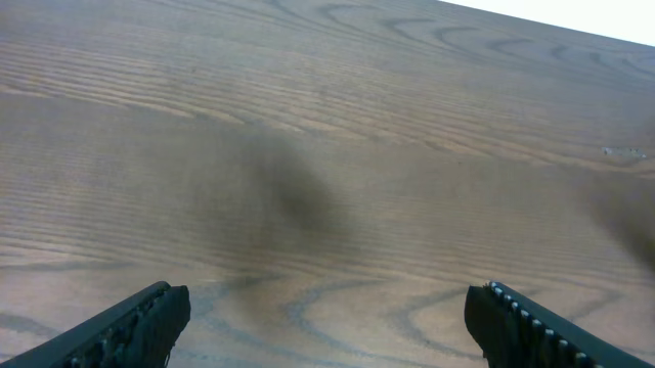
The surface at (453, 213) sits 412 mm from the camera.
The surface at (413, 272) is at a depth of 367 mm.
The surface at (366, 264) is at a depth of 360 mm.
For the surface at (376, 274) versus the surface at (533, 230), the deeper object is the surface at (533, 230).
